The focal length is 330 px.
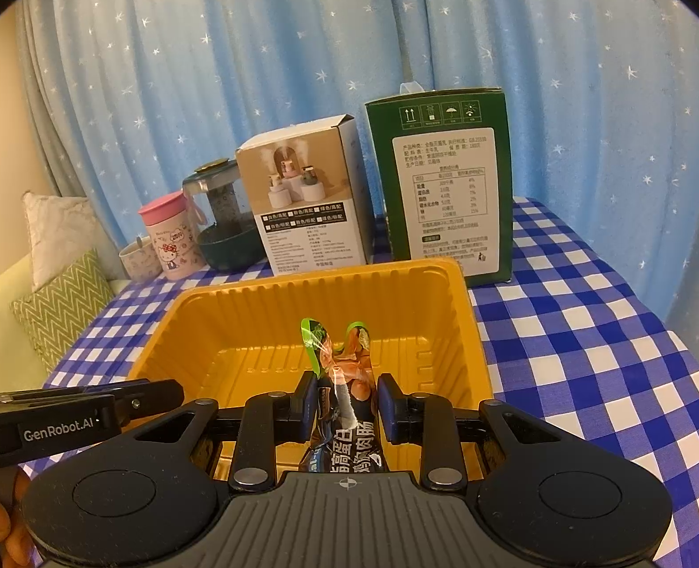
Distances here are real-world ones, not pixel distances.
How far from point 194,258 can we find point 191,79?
1.540ft

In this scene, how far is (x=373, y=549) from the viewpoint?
3.8 cm

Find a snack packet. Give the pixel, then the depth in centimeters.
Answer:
(344, 394), 12.7 centimeters

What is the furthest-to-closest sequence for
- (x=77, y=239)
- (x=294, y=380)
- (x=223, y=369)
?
(x=77, y=239) → (x=223, y=369) → (x=294, y=380)

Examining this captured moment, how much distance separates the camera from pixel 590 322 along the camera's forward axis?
253mm

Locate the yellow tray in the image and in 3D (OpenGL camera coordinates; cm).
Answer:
(464, 314), at (7.6, -2.0, -21.2)

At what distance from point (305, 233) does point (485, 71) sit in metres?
0.386

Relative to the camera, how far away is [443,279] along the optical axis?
25.2cm

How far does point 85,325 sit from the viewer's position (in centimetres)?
87.2

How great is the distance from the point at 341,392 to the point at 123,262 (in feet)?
1.918

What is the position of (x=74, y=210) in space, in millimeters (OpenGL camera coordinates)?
(-1080, 308, -953)

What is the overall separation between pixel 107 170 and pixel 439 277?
1191mm

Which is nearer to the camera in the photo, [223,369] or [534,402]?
[534,402]

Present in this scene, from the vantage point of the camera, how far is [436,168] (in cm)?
27.5

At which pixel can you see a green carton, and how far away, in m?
(441, 185), 0.284 m

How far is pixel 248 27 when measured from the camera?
514 mm

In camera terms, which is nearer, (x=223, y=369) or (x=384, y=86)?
(x=223, y=369)

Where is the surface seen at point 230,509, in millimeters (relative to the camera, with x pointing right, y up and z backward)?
(-20, -38, -45)

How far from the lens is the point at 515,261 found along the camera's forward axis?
36.3cm

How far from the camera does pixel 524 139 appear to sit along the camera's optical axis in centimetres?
51.6
